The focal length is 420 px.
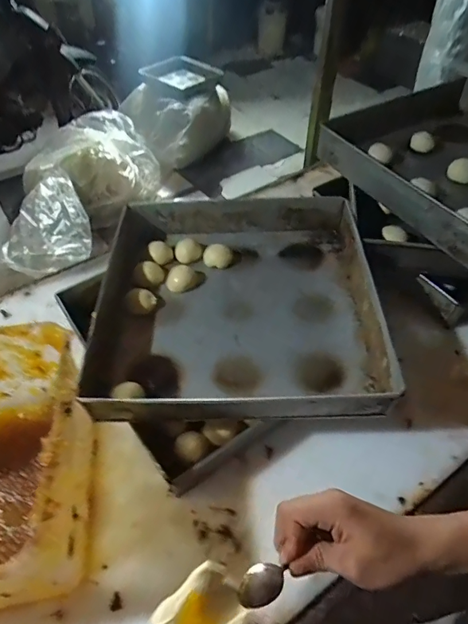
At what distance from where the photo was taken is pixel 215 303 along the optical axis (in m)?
0.71

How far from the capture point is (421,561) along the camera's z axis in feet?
1.19

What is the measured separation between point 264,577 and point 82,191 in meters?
2.40

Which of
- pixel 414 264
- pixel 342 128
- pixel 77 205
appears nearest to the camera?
pixel 414 264

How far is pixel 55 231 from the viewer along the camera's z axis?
6.828 feet

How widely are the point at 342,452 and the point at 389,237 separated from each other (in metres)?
0.41

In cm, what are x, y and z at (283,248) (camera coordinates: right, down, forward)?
(9.3, -12.0, 78.8)

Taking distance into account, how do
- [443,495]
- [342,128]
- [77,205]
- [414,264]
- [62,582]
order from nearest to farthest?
[62,582] < [443,495] < [414,264] < [342,128] < [77,205]

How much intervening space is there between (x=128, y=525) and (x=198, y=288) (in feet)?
1.24

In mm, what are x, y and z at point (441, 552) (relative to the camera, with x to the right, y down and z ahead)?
(180, 209, 362)

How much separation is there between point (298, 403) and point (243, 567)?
0.712 ft

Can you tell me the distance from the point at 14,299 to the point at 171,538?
0.55m

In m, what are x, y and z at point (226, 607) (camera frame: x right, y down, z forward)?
(-0.006, 0.236, 0.333)

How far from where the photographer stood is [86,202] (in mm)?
2443

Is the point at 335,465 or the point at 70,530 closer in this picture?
the point at 70,530

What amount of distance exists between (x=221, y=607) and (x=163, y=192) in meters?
2.45

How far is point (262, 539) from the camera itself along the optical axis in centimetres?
54.3

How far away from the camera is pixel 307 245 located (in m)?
0.76

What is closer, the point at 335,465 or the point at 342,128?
the point at 335,465

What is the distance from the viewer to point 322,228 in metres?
0.81

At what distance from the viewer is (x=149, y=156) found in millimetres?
2700

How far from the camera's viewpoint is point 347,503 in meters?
0.39

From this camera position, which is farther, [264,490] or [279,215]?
[279,215]
